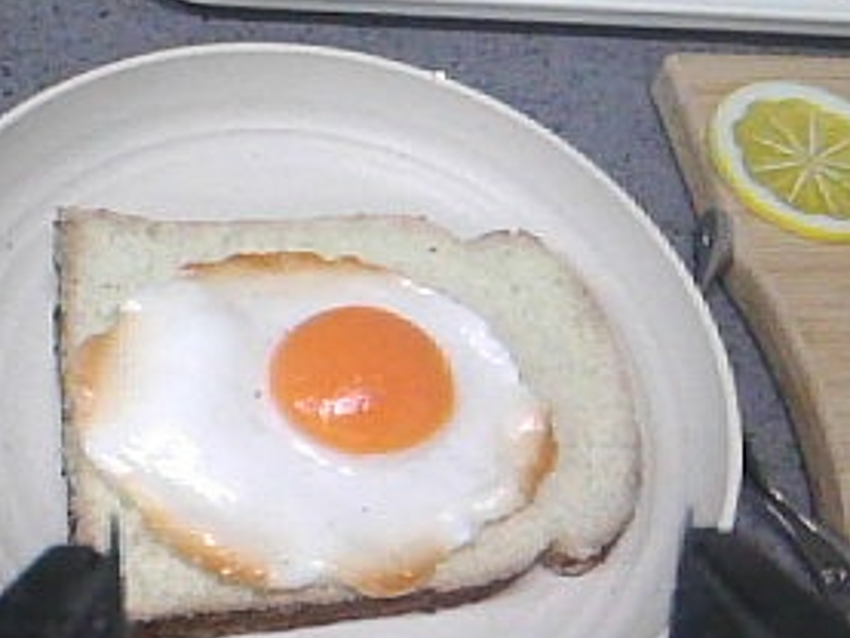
(1) Set the gripper width for the bread near (504, 274): how wide is it in centimeters?
Solution: 13.4
(2) How far from the camera would you say the shallow round white plate near (240, 127) is in centimeters?
Solution: 40.2
